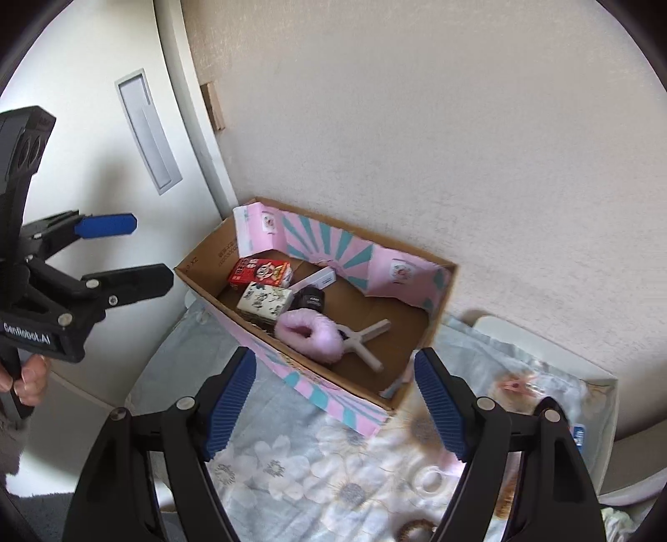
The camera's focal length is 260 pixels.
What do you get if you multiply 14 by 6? 84
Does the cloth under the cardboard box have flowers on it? Yes, the cloth has a pattern of large pale flowers.
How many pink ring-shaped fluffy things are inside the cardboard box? Just one
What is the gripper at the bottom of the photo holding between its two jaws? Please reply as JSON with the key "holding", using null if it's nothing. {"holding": null}
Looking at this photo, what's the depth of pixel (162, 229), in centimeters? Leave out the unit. 32.4
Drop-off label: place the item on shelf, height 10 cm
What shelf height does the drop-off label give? The label gives a shelf height of 10 cm.
